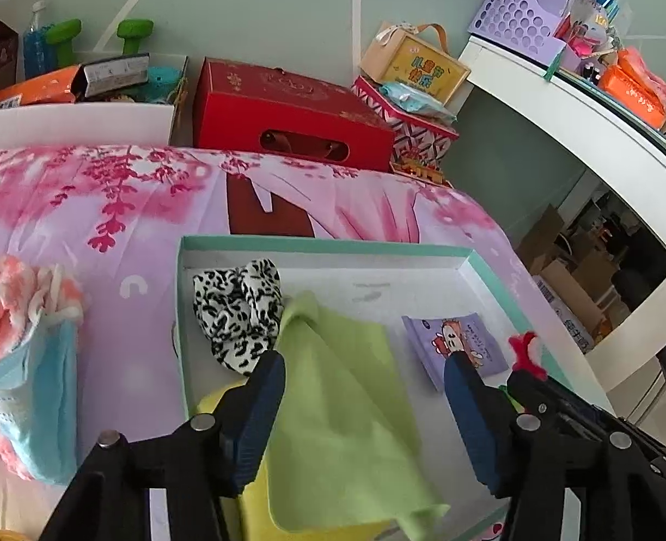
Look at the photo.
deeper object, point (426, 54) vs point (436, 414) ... point (426, 54)
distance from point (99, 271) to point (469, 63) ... 80.4 cm
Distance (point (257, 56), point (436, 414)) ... 69.0 cm
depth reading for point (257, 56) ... 57.4 cm
